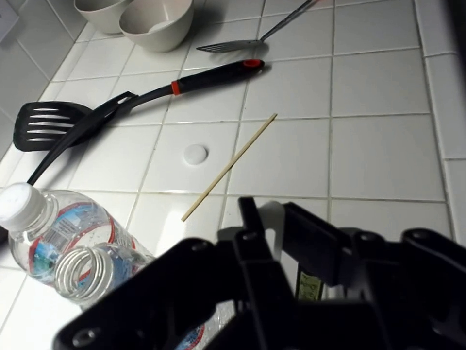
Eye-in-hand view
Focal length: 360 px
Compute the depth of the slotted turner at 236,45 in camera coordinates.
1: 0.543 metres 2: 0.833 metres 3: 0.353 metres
1
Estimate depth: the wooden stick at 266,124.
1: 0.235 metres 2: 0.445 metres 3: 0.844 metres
2
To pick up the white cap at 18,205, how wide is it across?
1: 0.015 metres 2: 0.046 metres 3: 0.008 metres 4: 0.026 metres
4
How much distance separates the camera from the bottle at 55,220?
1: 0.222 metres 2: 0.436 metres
1
